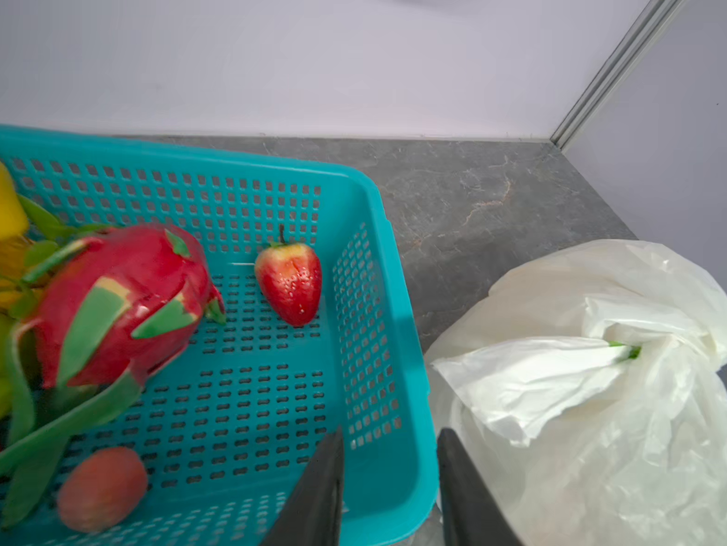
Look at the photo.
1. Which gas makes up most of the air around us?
Nitrogen
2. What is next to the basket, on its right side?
A white plastic bag
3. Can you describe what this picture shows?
A teal perforated basket holding several artificial-looking fruits sits on a dark grey surface beside a crumpled white plastic bag, with dark gripper fingers at the bottom edge.
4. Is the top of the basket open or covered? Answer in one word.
Open
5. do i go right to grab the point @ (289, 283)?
No.
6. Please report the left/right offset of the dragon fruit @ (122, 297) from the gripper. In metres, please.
Left 0.157 m.
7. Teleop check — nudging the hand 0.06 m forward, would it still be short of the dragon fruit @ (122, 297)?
Yes.
